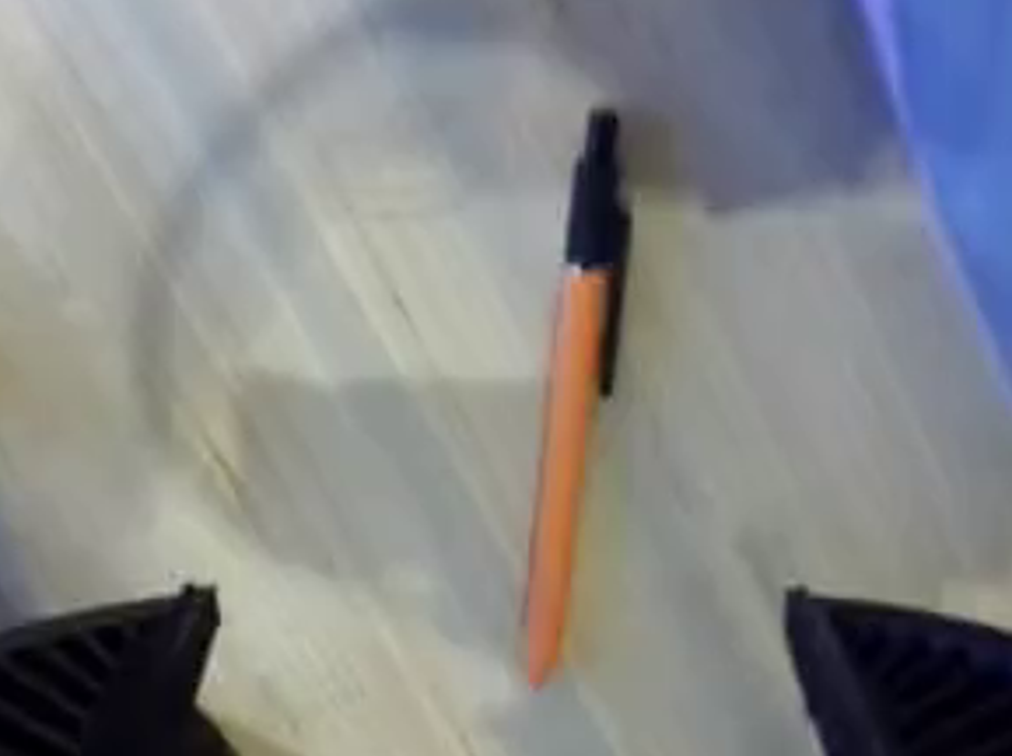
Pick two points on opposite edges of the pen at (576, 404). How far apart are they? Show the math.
Actual size ≈ 14.4 cm
Opposite edges: (543, 681), (612, 115)
Size in pixels = sqrt((612 - 543)^2 + (681 - 115)^2) = 570 px
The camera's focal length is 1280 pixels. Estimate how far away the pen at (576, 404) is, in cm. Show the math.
Distance = focal length * actual size / size in pixels = 1280 * 14.4 / 570 = 32.3 cm
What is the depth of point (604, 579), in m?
0.329
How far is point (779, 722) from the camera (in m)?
0.342
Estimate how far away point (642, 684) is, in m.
0.341
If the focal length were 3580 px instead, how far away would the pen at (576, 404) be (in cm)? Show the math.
Distance = focal length * actual size / size in pixels = 3580 * 14.4 / 570 = 90.4 cm
